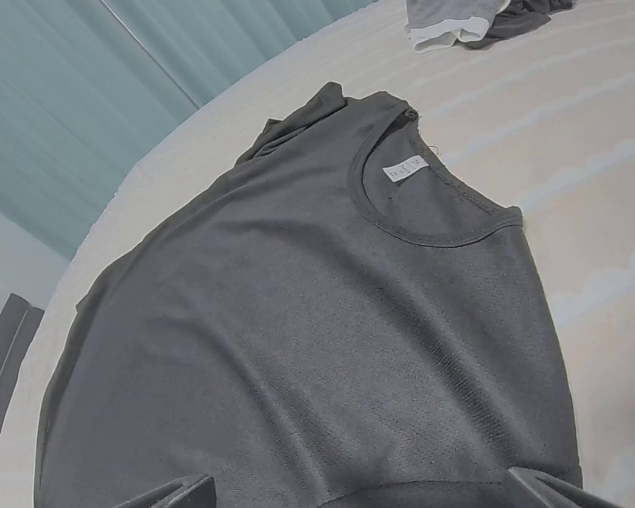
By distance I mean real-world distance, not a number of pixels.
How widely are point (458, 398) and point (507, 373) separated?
0.97 inches

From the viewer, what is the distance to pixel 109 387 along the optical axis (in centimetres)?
29.3

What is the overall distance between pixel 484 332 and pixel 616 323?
63mm

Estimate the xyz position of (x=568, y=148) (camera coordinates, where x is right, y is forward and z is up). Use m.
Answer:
(0.169, 0.178, 0.081)

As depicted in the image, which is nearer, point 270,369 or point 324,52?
point 270,369

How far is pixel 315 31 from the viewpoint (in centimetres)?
140.3

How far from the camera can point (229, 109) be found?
86.8 centimetres

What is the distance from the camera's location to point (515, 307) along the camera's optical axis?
5.20 inches

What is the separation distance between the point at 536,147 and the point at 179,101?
5.907ft

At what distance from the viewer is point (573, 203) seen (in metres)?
0.15

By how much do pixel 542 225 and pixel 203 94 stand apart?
70.58 inches

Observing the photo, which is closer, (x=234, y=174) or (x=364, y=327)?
(x=364, y=327)

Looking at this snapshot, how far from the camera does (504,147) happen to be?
0.692 feet

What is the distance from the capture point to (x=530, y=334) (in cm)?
12.0

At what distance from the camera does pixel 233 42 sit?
55.83 inches

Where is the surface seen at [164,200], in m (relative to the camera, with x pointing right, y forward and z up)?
(-0.303, 0.612, 0.113)

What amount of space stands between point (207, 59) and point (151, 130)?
1.653 feet

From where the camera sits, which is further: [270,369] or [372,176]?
[372,176]

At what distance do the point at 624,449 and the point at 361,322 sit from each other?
14.4 cm

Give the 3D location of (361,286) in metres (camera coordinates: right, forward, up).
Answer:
(0.027, 0.193, -0.020)

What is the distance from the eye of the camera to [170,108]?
1602mm

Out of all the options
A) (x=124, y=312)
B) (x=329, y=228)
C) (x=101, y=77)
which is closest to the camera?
(x=329, y=228)

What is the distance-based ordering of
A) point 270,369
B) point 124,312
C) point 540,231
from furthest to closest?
point 124,312 > point 270,369 > point 540,231
